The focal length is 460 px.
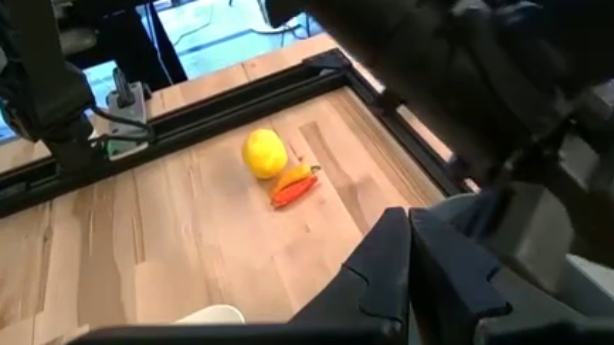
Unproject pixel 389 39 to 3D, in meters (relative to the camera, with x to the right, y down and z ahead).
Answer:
(0.030, -0.048, 0.162)

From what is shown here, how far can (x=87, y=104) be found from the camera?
57.7cm

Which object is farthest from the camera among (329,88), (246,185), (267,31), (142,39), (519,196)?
(267,31)

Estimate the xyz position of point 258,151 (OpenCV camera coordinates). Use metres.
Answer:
(-0.052, -0.025, 0.537)

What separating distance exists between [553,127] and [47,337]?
48.3cm

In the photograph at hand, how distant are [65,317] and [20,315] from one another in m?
0.052

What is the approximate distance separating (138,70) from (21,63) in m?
0.465

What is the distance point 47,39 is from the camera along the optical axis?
1.518ft

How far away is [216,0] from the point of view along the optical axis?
348.8 centimetres

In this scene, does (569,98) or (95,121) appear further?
(95,121)

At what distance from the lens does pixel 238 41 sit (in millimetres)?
2902

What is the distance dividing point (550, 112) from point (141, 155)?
1.861ft

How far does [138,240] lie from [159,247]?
1.26 inches

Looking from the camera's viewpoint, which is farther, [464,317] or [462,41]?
[462,41]

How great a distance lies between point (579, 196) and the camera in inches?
5.91

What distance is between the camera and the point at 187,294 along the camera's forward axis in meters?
0.463

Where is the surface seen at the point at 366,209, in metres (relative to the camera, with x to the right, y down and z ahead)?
(0.064, 0.039, 0.483)

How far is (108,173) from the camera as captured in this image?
0.634 meters

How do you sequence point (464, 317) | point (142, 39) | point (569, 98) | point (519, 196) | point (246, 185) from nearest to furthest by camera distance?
point (464, 317) < point (519, 196) < point (569, 98) < point (246, 185) < point (142, 39)

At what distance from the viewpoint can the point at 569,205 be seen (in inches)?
6.04

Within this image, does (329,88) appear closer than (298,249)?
No

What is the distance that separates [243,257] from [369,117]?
0.247 m

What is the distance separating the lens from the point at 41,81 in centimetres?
50.4
